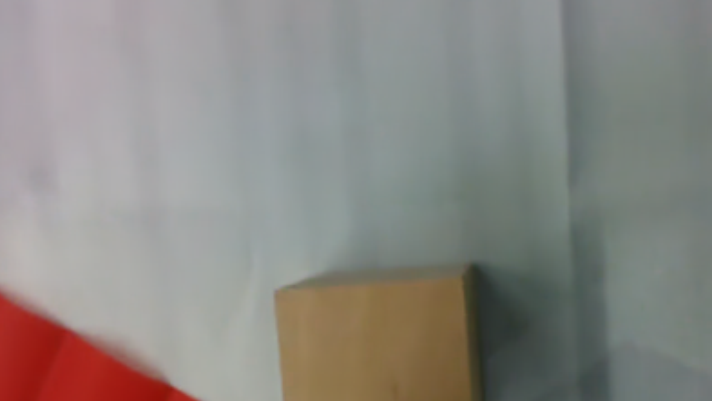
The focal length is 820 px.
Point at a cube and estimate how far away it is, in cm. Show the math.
Position in the image: (377, 327)
Endpoints: (283, 383), (478, 368)
Size in the image = sqrt((478 - 283)^2 + (383 - 368)^2) = 196 px
Physical size: about 6.0 cm
Distance from the camera = focal length * physical size / size in the image = 820 * 6.0 / 196 = 25.1 cm
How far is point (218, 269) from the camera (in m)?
0.307
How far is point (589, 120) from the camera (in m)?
0.289
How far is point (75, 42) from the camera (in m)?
0.303
